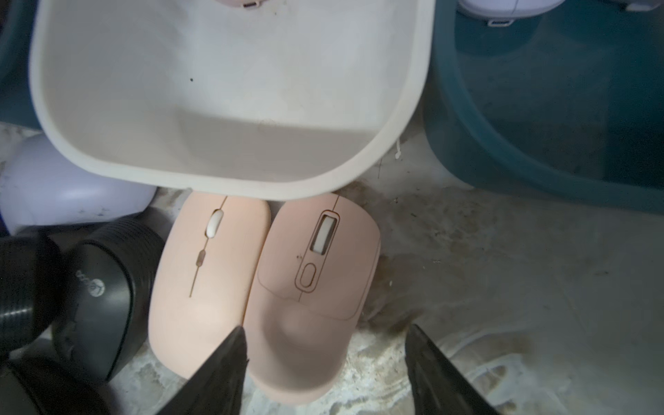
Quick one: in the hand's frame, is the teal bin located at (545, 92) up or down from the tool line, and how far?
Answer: 3.3 in up
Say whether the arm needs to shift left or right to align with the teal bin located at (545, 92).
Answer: Right
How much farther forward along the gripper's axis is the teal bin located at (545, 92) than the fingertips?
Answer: About 2.9 in
